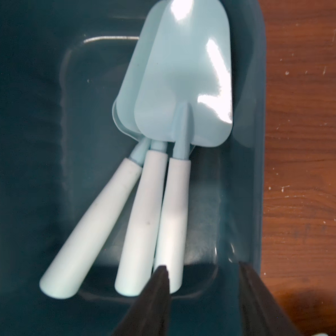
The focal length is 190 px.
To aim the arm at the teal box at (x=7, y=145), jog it 13.2 cm left and 4.3 cm up.
